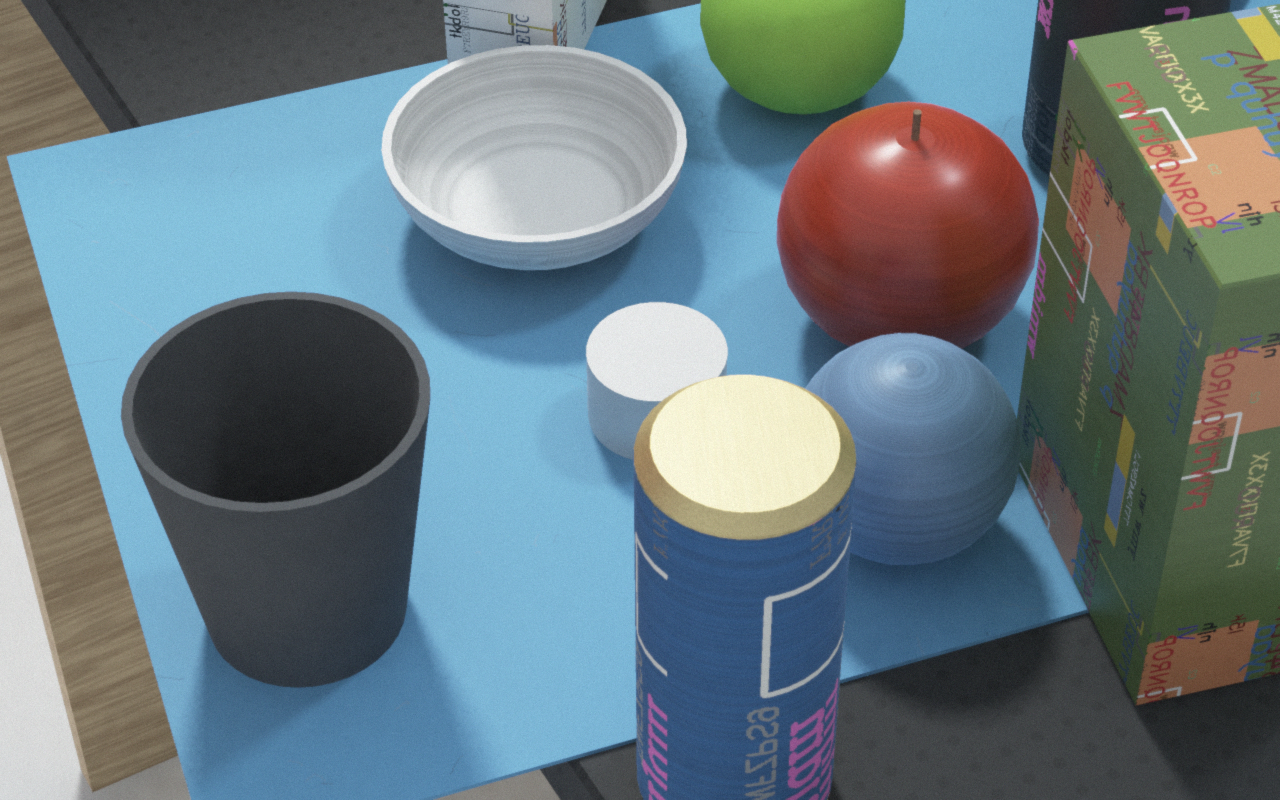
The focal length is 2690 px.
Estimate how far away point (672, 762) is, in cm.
69.3
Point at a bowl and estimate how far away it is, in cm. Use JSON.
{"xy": [534, 155], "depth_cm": 91.1}
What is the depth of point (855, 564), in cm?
78.7
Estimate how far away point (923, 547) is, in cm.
75.5
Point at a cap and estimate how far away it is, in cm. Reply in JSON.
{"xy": [646, 365], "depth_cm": 80.7}
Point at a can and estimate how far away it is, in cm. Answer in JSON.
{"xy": [740, 590], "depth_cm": 63.5}
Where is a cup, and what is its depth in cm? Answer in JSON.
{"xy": [285, 438], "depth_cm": 76.9}
